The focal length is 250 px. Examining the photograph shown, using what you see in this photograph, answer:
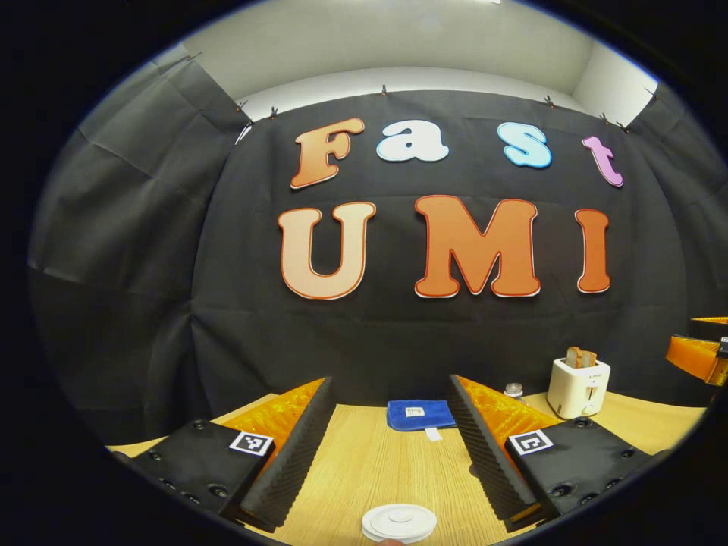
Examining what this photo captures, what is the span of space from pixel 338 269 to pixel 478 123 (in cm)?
76.2

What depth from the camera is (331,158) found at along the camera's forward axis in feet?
2.49

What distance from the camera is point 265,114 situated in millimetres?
890

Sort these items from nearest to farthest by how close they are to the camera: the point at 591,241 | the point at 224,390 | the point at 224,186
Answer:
1. the point at 591,241
2. the point at 224,390
3. the point at 224,186

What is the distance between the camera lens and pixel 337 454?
1.276 feet

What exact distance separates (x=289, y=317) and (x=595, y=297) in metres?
0.96

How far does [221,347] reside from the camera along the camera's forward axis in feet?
2.31

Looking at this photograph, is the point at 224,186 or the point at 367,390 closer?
the point at 367,390

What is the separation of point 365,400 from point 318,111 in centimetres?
125.2

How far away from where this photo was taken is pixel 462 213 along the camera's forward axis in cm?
62.1

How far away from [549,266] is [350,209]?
0.61 meters

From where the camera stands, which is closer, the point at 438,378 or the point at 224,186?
the point at 438,378

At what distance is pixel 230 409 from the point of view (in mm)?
663

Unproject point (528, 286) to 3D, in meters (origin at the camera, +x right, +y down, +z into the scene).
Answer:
(0.441, 0.039, 0.542)

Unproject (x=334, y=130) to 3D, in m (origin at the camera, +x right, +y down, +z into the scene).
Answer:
(-0.129, -0.611, 0.764)

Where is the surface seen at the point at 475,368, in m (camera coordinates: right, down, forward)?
(0.305, 0.305, 0.578)

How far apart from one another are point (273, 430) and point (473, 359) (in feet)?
2.08

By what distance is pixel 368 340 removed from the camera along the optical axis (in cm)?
66.3

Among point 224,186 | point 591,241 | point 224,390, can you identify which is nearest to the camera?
point 591,241

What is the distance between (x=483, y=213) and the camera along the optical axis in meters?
0.61

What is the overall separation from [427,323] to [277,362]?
1.637 feet

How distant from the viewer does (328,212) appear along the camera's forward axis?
72.8cm

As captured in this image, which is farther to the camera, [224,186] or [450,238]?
[224,186]
